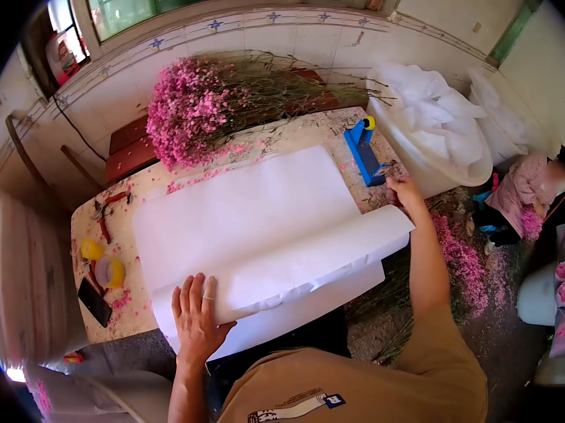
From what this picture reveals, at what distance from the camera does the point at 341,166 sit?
628 mm

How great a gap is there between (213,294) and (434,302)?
16.52 inches

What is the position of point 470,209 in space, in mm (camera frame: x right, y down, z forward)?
(1641, -37, 1384)

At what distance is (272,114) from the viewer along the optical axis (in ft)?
2.193

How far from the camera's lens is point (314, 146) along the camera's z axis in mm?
642

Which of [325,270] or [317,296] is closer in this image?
[325,270]

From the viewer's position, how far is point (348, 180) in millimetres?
614

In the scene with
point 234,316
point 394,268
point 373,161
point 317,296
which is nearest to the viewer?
point 234,316

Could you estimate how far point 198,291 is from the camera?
1.237 ft

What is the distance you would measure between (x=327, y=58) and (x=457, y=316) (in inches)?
63.16

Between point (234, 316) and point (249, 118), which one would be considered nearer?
point (234, 316)

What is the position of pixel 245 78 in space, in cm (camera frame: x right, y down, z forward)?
(-12.3, -42.1, 58.8)

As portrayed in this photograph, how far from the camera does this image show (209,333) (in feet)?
1.129

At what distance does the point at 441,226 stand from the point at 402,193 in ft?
2.636

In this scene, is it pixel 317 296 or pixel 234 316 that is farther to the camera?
pixel 317 296

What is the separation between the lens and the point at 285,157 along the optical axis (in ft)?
2.016

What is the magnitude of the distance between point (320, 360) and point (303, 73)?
1039mm

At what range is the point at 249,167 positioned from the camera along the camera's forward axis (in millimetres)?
595

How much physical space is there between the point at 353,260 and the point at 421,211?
19.4cm

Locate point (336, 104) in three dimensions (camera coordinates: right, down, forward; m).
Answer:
(0.194, -0.406, 0.732)

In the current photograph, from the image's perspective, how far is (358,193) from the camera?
1.975 feet

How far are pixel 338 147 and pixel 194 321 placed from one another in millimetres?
615

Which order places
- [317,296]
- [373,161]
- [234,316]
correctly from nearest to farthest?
[234,316] < [317,296] < [373,161]
